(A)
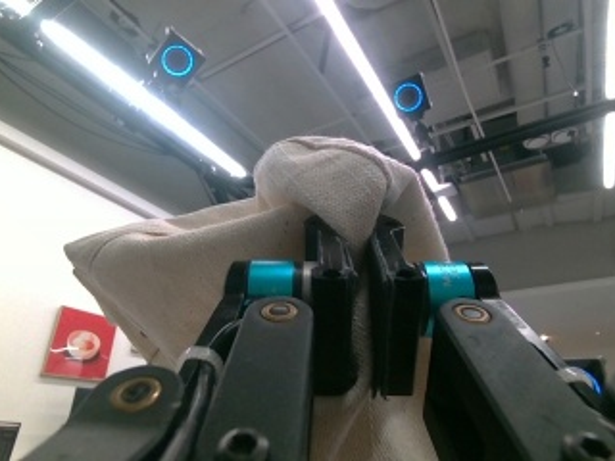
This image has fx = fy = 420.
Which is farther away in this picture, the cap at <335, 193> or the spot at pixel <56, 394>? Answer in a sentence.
My answer is the spot at pixel <56, 394>.
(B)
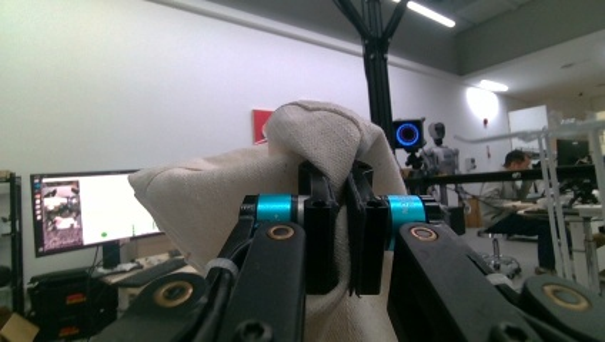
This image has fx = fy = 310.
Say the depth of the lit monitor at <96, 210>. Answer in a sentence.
The depth is 5.0 ft.
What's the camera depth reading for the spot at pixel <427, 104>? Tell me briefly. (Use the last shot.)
Looks like 18.1 ft.
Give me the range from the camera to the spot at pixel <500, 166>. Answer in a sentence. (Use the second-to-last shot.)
I'd say 15.2 ft.
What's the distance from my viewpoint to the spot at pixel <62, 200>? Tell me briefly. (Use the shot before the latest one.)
Around 11.3 ft.
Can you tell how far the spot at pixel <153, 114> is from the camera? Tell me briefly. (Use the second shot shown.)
Roughly 9.9 ft from the viewpoint.
